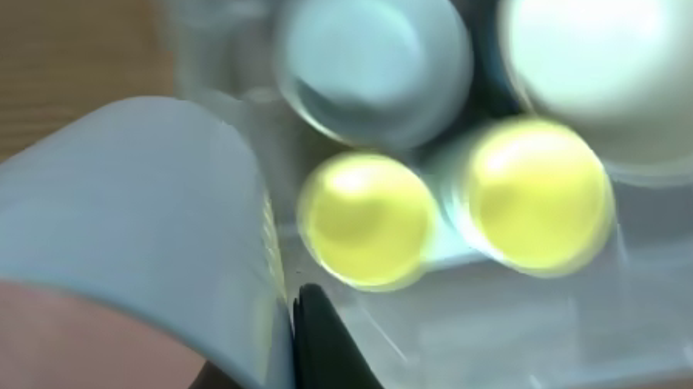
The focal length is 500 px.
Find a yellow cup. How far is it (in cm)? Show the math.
Location: (369, 216)
Edges: (300, 202), (431, 238)
Apparent size = √((431 − 300)² + (238 − 202)²) = 136 px
Actual size ≈ 7.9 cm
Depth = focal length × actual size / apparent size = 500 × 7.9 / 136 = 29.0 cm
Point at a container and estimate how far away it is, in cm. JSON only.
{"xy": [493, 337], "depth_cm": 38.0}
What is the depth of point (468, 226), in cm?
27.4
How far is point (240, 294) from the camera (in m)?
0.076
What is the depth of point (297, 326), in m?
0.073
